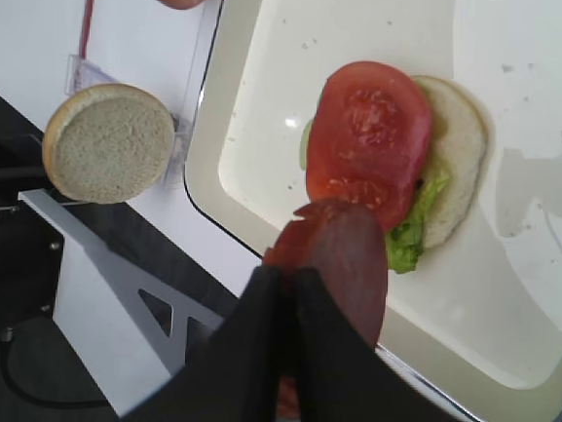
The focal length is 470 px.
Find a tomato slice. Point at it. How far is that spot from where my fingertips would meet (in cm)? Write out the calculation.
Where the fingertips would meet: at (287, 304), depth: about 11.9 cm
Tomato slice: at (370, 134), depth: about 22.9 cm
Forward = object depth - fingertip depth = 22.9 - 11.9 = 11.0 cm
Right of the fingertips: about 4.0 cm
Down from the fingertips: about -5.2 cm
Straight-line distance = sqrt(forward^2 + right^2 + down^2) = sqrt(11.0^2 + 4.0^2 + (-5.2)^2) = 12.8 cm
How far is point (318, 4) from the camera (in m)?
0.276
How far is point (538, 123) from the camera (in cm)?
21.5
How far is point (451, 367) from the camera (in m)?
0.246
